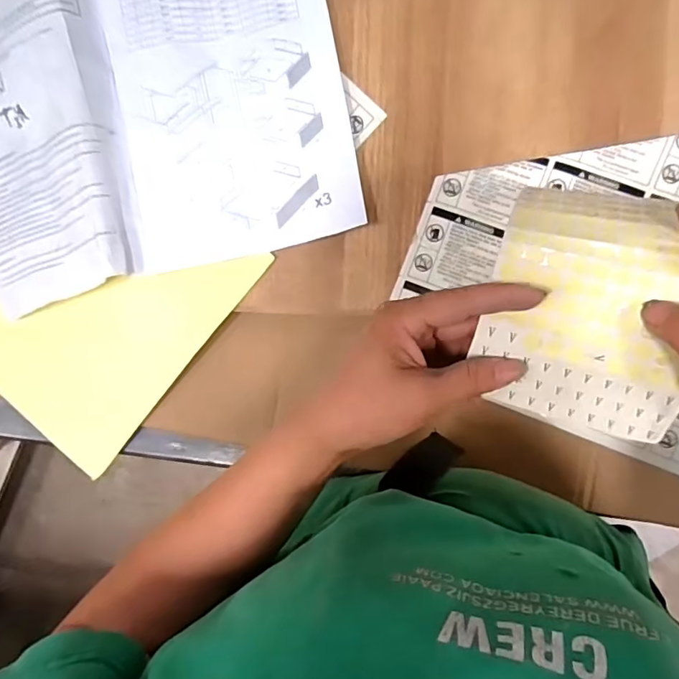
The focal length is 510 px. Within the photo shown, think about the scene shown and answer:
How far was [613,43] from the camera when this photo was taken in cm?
42.6

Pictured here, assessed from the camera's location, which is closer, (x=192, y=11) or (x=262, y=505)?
(x=262, y=505)

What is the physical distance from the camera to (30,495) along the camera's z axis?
4.555ft

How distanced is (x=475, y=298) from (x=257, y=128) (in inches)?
12.14

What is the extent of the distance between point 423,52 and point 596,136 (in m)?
0.169

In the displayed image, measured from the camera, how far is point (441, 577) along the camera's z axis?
224mm

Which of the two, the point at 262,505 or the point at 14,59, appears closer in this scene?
the point at 262,505

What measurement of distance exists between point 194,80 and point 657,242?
41.7 centimetres

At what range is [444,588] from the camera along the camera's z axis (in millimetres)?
218

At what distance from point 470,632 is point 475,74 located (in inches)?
17.29

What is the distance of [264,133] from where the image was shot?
1.576ft

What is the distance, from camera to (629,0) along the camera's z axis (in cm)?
42.4

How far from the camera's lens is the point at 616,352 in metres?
0.271

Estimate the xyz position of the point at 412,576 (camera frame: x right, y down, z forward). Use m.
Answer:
(0.035, 0.109, 0.222)

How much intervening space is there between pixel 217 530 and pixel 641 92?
472mm

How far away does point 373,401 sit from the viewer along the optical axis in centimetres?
27.1

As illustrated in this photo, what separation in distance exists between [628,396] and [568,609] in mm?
129

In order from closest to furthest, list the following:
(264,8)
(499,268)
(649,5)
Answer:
(499,268) < (649,5) < (264,8)

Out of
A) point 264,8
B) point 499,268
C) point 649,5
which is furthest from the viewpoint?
point 264,8

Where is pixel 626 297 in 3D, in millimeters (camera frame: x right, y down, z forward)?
(160, -22, 268)

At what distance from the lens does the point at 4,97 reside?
1.629ft

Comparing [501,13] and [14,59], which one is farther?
[14,59]

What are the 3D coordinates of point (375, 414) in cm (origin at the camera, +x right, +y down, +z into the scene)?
(2.2, 4.2, 27.1)
